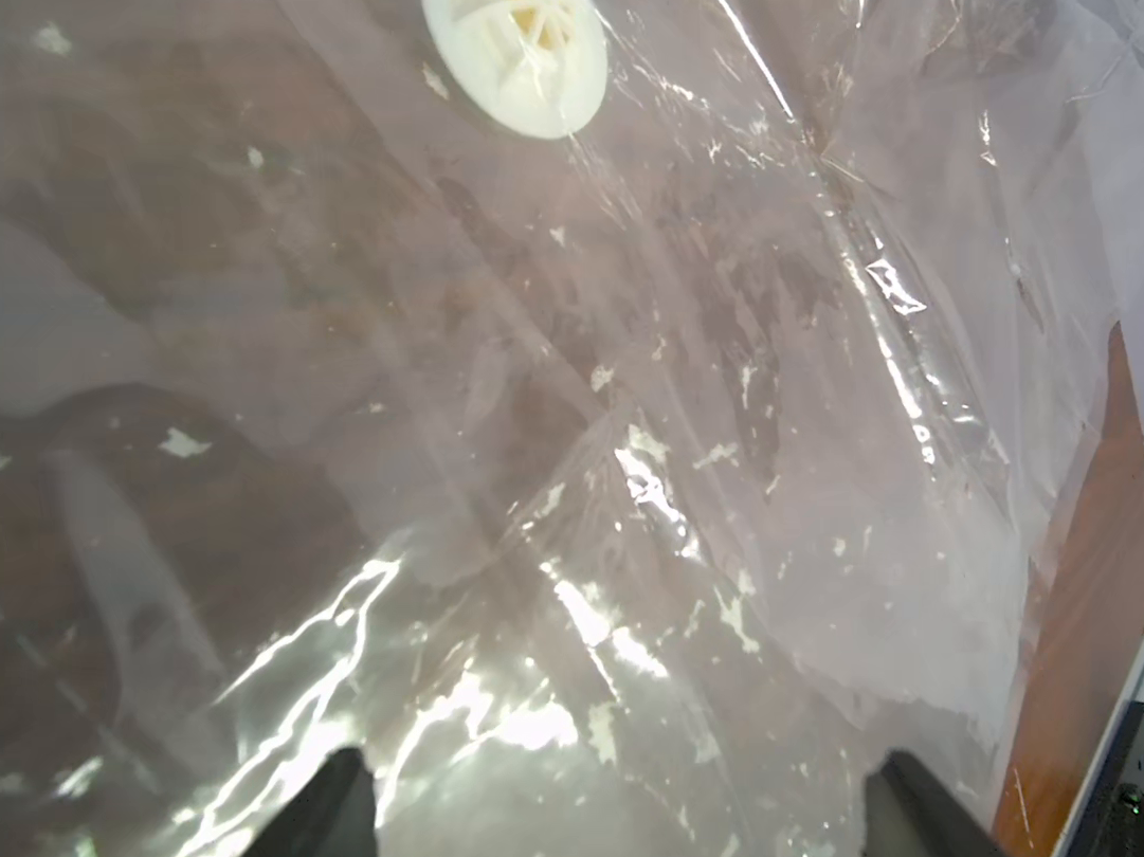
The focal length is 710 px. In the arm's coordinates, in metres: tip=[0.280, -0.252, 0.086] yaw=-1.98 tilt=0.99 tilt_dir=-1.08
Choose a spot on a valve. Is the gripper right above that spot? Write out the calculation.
Valve: pixel (512, 22)
Where the gripper would land: (390, 659)
Offset right in the picture ≈ 0.009 m
Offset up in the picture ≈ 0.129 m
Picture right, in the arm's axes = (cos(yaw), sin(yaw)) = (cos(-1.98), sin(-1.98)) = (-0.398, -0.917)
Picture up, in the arm's axes = (-sin(yaw), cos(yaw)) = (0.917, -0.398)
Move = offset right × picture right + offset up × picture up = 0.009 × (-0.398, -0.917) + 0.129 × (0.917, -0.398) = (0.115, -0.060) m
Goal = tip + move = (0.280, -0.252) + (0.115, -0.060) = (0.395, -0.312) m
Distance to move = √(0.115² + (-0.060)²) = 0.130 m
Lined up (within 0.02 m)? 0.130 ≥ 0.02, so no
